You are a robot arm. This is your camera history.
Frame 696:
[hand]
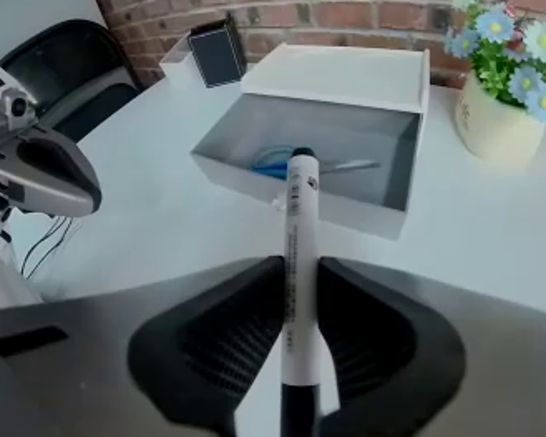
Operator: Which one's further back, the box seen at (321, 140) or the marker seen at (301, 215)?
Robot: box
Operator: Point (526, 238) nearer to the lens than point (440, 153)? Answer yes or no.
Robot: Yes
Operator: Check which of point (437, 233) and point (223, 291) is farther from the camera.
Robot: point (437, 233)
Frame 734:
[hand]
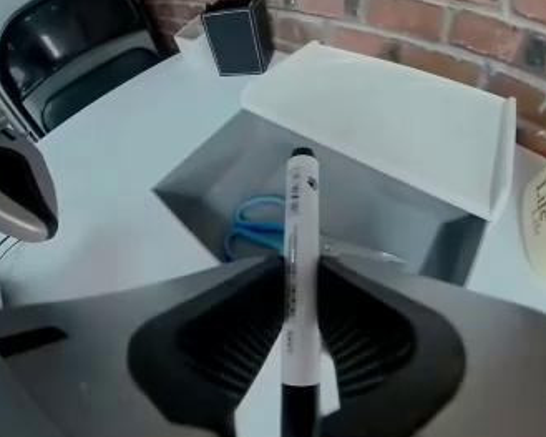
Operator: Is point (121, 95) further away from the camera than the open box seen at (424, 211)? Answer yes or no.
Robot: Yes
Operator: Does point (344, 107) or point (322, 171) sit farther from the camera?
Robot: point (322, 171)
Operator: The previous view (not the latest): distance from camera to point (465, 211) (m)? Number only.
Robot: 0.220
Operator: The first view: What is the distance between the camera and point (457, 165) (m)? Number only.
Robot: 0.247
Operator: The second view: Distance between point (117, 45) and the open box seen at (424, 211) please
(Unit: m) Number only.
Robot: 0.833
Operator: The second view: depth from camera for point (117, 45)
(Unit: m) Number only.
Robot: 0.552
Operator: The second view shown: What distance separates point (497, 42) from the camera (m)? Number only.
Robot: 0.161
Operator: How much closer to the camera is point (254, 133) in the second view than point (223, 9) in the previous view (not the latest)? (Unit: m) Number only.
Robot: 0.173
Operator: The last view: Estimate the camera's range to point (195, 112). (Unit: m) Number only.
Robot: 0.356
